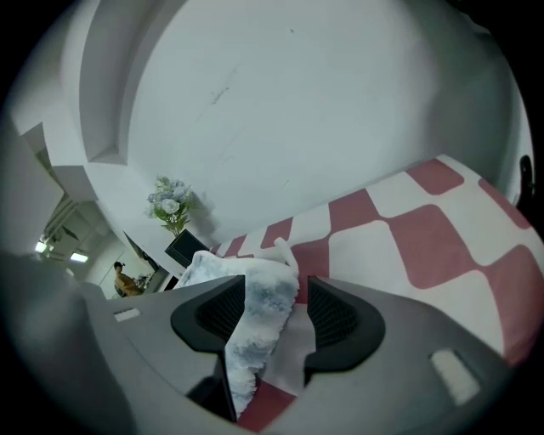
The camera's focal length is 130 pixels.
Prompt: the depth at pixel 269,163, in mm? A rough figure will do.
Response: 259 millimetres, roughly.

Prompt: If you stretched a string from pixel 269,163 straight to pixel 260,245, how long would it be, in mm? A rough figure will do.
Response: Roughly 171 millimetres.

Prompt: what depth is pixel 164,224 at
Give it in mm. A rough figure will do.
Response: That's 382 millimetres.

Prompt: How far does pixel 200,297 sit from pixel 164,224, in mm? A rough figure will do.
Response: Around 471 millimetres.

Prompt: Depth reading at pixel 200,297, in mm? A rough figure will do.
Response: Looks like 63 millimetres.

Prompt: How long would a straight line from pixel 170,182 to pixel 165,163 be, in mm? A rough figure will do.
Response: ~69 millimetres

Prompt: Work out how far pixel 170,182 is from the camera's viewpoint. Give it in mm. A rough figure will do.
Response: Roughly 347 millimetres from the viewpoint.

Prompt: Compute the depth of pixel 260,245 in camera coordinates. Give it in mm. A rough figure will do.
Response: That's 256 millimetres.

